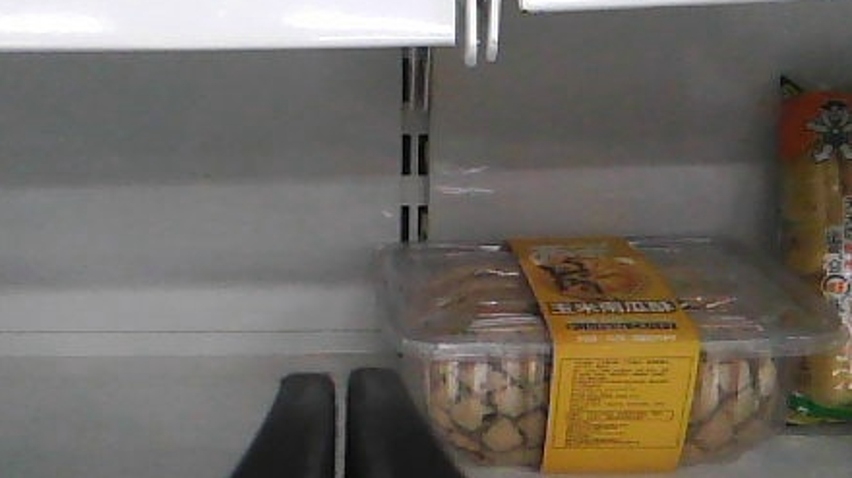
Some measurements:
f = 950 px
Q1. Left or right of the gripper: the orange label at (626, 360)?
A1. right

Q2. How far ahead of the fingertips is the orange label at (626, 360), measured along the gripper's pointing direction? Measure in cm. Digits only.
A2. 31.9

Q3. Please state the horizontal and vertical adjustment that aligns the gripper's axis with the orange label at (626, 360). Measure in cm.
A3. 14.9 right, 17.7 down

